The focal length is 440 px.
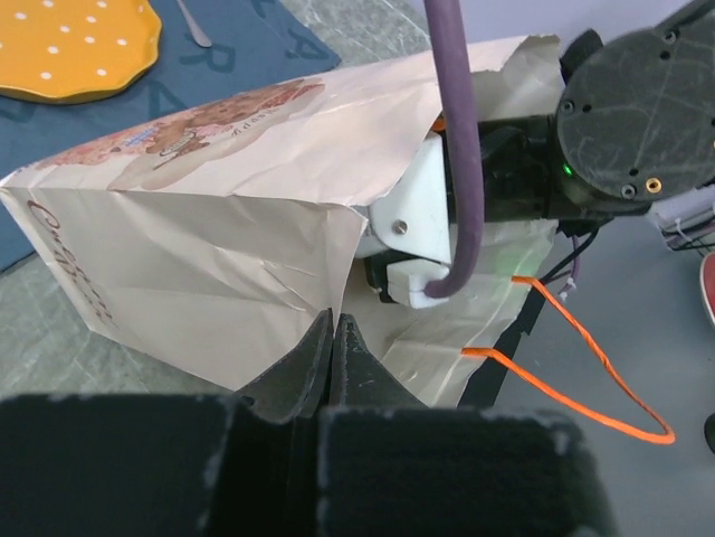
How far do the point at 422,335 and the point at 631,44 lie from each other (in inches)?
6.23

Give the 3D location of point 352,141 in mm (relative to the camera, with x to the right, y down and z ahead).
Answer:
(-1, -41, 137)

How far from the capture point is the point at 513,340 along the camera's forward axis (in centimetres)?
49.2

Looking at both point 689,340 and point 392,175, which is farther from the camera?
point 689,340

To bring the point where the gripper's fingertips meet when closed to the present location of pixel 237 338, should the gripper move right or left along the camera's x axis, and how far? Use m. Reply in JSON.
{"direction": "left", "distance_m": 0.045}

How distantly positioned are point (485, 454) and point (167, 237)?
0.546 feet

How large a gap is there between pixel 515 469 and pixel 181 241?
0.530 ft

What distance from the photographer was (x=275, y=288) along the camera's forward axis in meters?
0.16

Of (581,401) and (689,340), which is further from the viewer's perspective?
(689,340)

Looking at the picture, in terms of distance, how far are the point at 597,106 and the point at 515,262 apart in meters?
0.12

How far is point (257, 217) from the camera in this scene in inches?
5.52

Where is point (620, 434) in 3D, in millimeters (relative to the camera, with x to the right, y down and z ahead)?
(311, 192, 509)

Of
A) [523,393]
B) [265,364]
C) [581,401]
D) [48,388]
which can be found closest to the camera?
[265,364]

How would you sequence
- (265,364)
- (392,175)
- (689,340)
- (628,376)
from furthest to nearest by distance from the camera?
1. (689,340)
2. (628,376)
3. (265,364)
4. (392,175)

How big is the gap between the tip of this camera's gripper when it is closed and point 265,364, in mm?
50

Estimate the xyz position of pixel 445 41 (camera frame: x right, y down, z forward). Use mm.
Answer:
(18, -47, 89)

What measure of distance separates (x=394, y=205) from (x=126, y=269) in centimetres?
13.2

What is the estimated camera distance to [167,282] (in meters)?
0.19

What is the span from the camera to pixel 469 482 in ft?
0.10

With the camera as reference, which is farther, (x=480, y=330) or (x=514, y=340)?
(x=514, y=340)

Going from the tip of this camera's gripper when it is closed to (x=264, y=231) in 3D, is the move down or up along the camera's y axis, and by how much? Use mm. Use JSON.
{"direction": "up", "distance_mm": 31}

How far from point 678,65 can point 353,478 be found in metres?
0.17

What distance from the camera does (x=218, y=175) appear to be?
0.494 ft

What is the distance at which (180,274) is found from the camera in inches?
7.20

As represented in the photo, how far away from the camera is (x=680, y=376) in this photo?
59.7cm

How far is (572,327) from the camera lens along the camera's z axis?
543 mm

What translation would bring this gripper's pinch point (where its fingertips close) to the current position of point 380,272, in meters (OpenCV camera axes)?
(0.015, -0.017, 0.023)
